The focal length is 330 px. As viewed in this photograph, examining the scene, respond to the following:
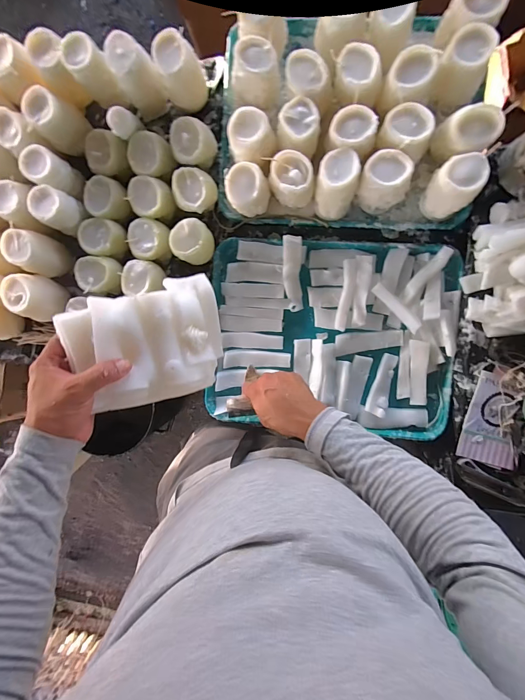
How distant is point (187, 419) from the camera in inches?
52.53

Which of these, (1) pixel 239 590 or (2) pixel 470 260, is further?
(2) pixel 470 260

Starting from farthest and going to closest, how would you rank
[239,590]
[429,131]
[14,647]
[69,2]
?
[69,2]
[429,131]
[14,647]
[239,590]

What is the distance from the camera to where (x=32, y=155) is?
1.826 feet

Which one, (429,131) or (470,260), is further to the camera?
(470,260)

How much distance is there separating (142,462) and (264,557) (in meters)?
1.257

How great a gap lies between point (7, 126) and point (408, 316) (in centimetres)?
75.5

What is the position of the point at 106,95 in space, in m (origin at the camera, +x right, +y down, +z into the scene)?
(-0.276, -0.450, 0.588)

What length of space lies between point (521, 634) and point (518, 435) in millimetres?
364

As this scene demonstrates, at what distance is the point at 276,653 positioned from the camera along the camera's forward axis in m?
0.191

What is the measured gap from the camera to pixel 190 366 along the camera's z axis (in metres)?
0.393

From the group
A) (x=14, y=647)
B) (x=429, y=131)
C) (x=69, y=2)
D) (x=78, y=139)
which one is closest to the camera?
(x=14, y=647)

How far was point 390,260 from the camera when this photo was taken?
1.901 ft

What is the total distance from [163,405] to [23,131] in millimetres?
935

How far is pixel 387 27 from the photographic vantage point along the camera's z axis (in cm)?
49.3

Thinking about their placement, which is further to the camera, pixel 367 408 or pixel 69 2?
pixel 69 2

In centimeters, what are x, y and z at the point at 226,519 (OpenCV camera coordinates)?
(-3.1, 14.9, 28.8)

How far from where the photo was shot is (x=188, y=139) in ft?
1.851

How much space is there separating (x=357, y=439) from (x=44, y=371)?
1.195 feet

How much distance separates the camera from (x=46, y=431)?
1.079 ft

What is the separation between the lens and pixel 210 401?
629 mm

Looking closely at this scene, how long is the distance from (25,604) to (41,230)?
58.9cm

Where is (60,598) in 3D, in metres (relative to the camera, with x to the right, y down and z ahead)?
(-0.867, 1.070, 1.417)
